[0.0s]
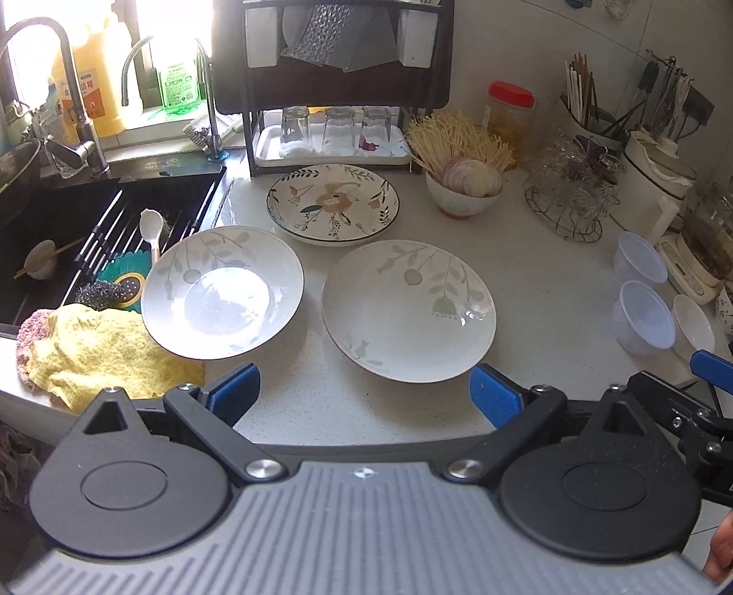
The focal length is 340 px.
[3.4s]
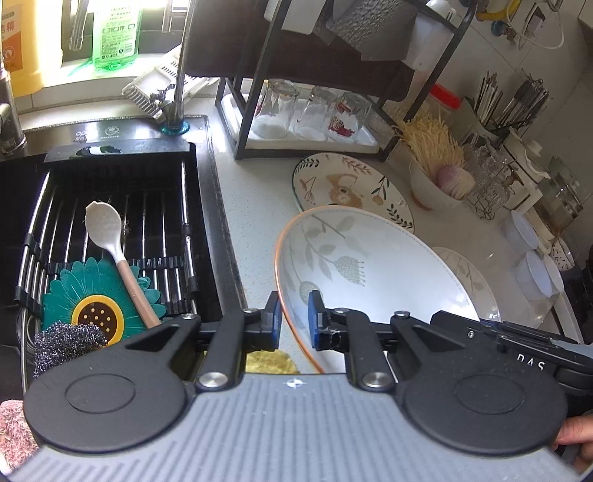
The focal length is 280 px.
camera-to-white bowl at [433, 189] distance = 397 mm
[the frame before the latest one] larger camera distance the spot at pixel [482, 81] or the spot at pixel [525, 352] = the spot at pixel [482, 81]
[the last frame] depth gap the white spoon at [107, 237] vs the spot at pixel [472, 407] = 252 mm
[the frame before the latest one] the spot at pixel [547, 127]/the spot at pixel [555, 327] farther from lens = the spot at pixel [547, 127]
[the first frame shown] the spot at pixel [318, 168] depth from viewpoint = 515 mm
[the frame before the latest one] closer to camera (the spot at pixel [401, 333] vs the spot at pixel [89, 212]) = the spot at pixel [401, 333]
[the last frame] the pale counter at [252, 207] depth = 330 mm
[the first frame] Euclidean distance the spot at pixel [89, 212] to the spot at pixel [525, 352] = 864 mm
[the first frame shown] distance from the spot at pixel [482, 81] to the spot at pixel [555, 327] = 500 mm
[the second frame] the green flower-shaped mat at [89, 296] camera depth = 262 mm
